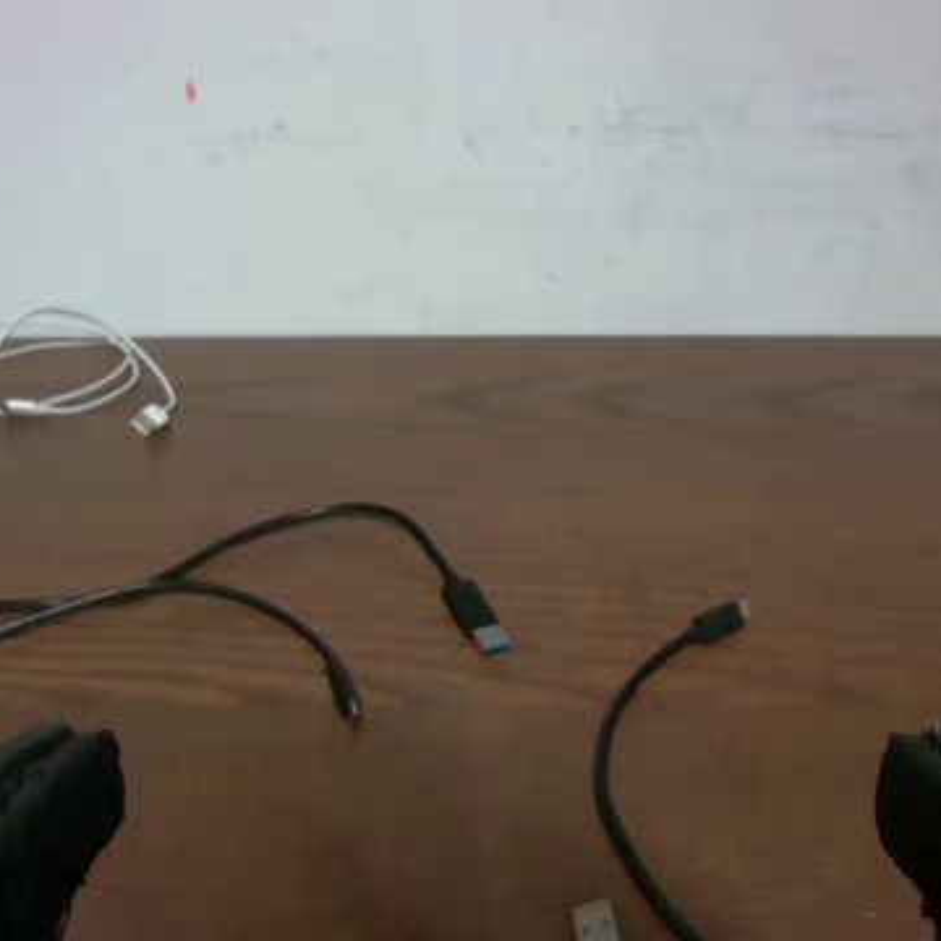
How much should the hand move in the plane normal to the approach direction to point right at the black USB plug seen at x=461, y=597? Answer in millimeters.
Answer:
left: 18 millimeters; down: 135 millimeters
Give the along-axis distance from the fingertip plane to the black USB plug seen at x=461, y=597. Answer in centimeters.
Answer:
23 centimeters
